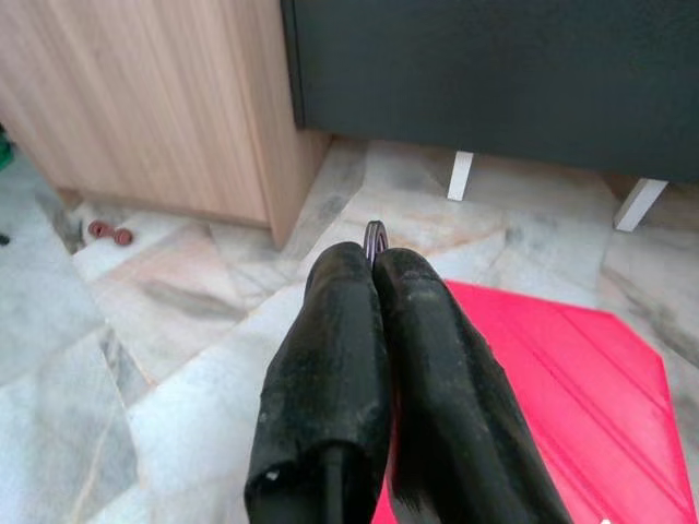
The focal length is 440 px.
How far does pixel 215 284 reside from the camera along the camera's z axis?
96.1 cm

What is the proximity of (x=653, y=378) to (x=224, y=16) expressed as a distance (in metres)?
0.664

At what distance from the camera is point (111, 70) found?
743mm

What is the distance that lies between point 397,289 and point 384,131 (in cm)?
87.1

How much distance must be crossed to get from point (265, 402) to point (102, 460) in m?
0.849

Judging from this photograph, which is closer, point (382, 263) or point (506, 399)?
point (506, 399)

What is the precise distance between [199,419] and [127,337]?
0.242 m

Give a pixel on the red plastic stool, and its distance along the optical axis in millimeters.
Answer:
(568, 394), 345 millimeters

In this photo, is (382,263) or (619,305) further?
(619,305)

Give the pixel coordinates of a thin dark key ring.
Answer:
(376, 233)

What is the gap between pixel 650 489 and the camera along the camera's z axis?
0.300 meters

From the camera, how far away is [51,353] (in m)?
0.862

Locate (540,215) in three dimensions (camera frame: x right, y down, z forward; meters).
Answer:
(0.480, -0.095, 1.088)

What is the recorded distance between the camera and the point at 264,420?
6.1 centimetres

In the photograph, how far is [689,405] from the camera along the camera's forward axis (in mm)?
783

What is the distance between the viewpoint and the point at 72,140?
90.1 cm

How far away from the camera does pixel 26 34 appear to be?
0.728 m

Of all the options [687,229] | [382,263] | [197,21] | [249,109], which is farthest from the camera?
[687,229]

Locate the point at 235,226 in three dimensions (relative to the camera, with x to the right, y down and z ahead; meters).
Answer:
(-0.272, -0.067, 1.070)
